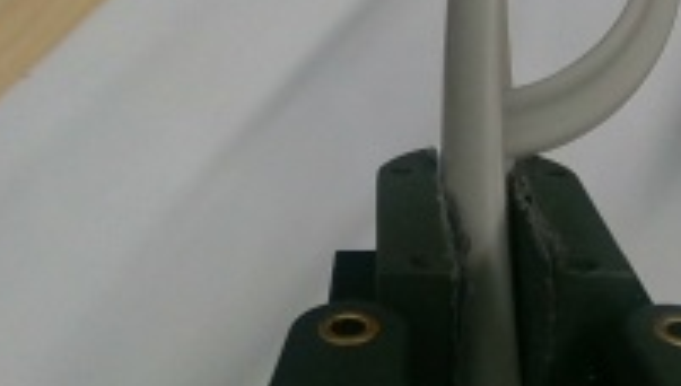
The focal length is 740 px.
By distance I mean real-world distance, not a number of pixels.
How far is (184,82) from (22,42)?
122mm

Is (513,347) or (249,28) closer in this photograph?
(513,347)

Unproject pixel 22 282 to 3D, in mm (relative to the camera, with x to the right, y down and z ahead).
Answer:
(-137, 39, 333)

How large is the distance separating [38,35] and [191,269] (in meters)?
0.197

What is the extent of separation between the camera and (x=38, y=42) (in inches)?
16.99

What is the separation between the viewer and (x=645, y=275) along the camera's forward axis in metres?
0.293

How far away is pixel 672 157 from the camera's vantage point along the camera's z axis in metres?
0.317

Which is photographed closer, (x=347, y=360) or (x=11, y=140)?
(x=347, y=360)

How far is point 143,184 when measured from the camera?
351mm

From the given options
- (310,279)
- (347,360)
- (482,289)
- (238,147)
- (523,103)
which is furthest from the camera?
(238,147)

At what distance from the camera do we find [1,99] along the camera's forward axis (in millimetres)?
387

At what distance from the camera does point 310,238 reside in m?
0.325

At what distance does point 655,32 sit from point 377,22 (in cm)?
25.6

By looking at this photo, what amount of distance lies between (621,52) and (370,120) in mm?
223

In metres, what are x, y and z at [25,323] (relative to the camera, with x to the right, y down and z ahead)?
(-0.131, 0.054, 0.323)

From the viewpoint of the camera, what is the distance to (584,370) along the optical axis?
77 millimetres

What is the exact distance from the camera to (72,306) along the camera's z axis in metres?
0.324
